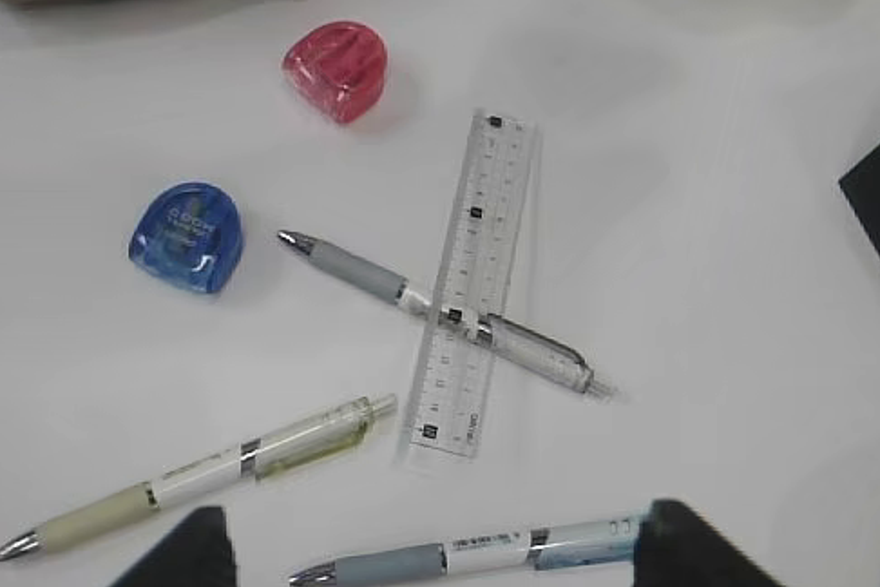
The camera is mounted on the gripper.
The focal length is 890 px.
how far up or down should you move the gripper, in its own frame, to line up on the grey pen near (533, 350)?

down: 76 mm

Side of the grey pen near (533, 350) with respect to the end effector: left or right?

right

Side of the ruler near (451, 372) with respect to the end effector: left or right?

right

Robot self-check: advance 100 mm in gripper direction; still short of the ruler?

yes

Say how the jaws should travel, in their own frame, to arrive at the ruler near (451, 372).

right: 11 mm, down: 83 mm, forward: 217 mm

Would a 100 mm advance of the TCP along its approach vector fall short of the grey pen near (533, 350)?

yes

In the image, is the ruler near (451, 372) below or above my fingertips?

above

